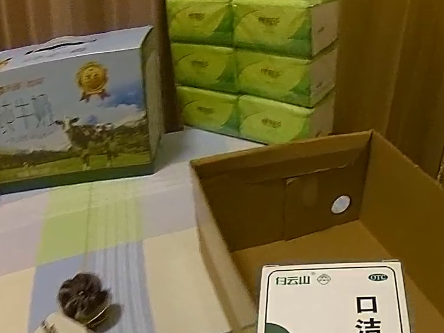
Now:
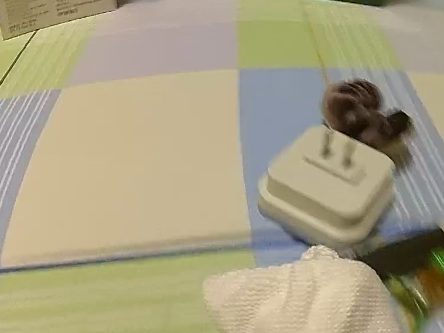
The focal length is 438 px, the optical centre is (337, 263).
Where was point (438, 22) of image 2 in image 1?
hidden
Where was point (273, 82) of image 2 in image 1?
[53, 273]
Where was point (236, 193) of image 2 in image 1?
out of view
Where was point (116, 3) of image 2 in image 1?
out of view
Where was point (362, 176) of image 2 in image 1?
out of view
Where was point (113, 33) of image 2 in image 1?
out of view
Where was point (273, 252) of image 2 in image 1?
out of view
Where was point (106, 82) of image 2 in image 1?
out of view
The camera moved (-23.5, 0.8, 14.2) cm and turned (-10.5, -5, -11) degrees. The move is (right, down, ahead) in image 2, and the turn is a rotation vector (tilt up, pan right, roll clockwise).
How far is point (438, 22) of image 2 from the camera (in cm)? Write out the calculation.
Same point in image 1: hidden, so can't triangulate
Depth ≈ 44.3 cm
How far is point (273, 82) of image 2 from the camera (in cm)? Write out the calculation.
Same point in image 1: (53, 273)
Lens distortion: too large to triangulate
Depth ≈ 31.0 cm
